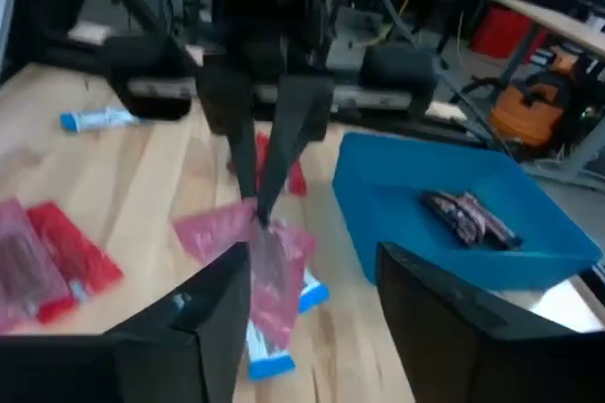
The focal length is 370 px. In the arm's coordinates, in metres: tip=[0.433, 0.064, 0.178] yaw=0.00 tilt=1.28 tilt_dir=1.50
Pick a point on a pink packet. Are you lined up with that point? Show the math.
Pink packet: at (0, 270)
Spot straight below the gripper: below the image
Gap right in the image ≈ -0.191 m
Gap up in the image ≈ 0.102 m
Image right, in the arm's axes = (cos(yaw), sin(yaw)) = (cos(0.00), sin(0.00)) = (1.000, 0.000)
Image up, in the arm's axes = (-sin(yaw), cos(yaw)) = (0.000, 1.000)
Move = gap right × image right + gap up × image up = -0.191 × (1.000, 0.000) + 0.102 × (0.000, 1.000) = (-0.191, 0.102) m
Goal = tip + move = (0.433, 0.064) + (-0.191, 0.102) = (0.242, 0.166) m
Distance to move = √((-0.191)² + 0.102²) = 0.217 m
Lined up (within 0.02 m)? 0.217 ≥ 0.02, so no
